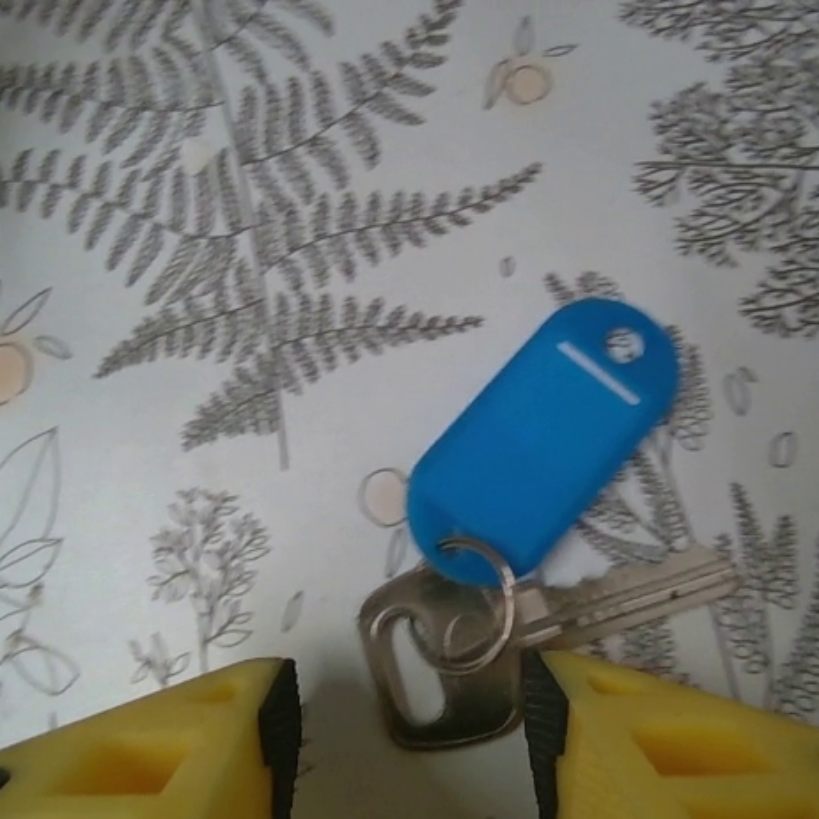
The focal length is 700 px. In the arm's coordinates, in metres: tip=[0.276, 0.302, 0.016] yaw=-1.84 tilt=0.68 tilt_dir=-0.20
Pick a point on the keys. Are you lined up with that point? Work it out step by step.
Keys: pixel (541, 630)
Where the gripper would land, going straight down: (413, 685)
Gap right in the image ≈ 0.018 m
Gap up in the image ≈ 0.007 m
Image right, in the arm's axes = (cos(yaw), sin(yaw)) = (cos(-1.84), sin(-1.84)) = (-0.266, -0.964)
Image up, in the arm's axes = (-sin(yaw), cos(yaw)) = (0.964, -0.266)
Move = gap right · image right + gap up · image up = 0.018 · (-0.266, -0.964) + 0.007 · (0.964, -0.266) = (0.002, -0.019) m
Goal = tip + move = (0.276, 0.302) + (0.002, -0.019) = (0.278, 0.283) m
Distance to move = √(0.002² + (-0.019)²) = 0.019 m
Lined up (within 0.02 m)? 0.019 < 0.02, so yes
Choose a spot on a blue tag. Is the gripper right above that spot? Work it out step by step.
Blue tag: pixel (550, 435)
Where the gripper would land, going straight down: (413, 685)
Gap right in the image ≈ 0.021 m
Gap up in the image ≈ 0.035 m
Image right, in the arm's axes = (cos(yaw), sin(yaw)) = (cos(-1.84), sin(-1.84)) = (-0.266, -0.964)
Image up, in the arm's axes = (-sin(yaw), cos(yaw)) = (0.964, -0.266)
Move = gap right · image right + gap up · image up = 0.021 · (-0.266, -0.964) + 0.035 · (0.964, -0.266) = (0.028, -0.030) m
Goal = tip + move = (0.276, 0.302) + (0.028, -0.030) = (0.304, 0.272) m
Distance to move = √(0.028² + (-0.030)²) = 0.041 m
Lined up (within 0.02 m)? 0.041 ≥ 0.02, so no
